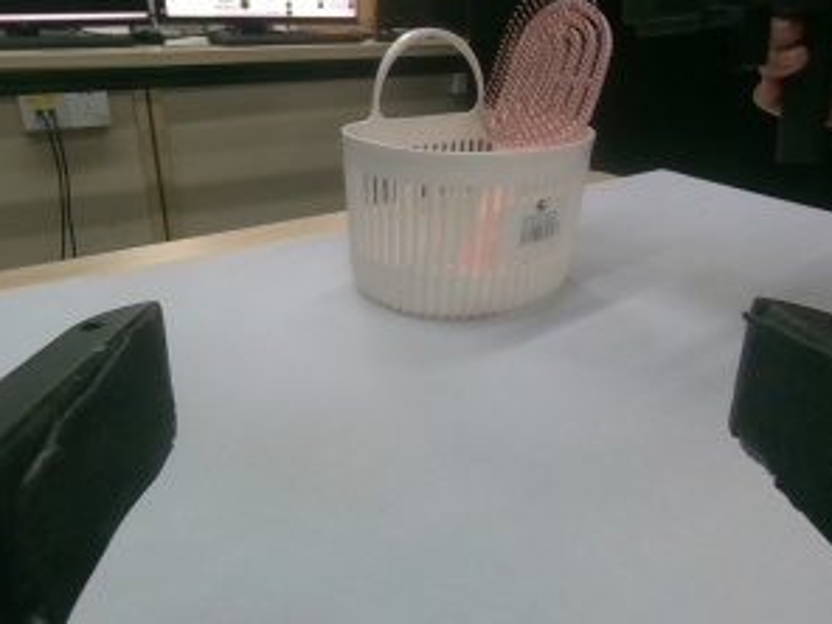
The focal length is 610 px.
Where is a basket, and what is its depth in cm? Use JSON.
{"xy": [462, 209], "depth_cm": 32.5}
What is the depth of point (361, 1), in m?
1.897
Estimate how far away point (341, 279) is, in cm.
40.7
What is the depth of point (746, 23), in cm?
32.1
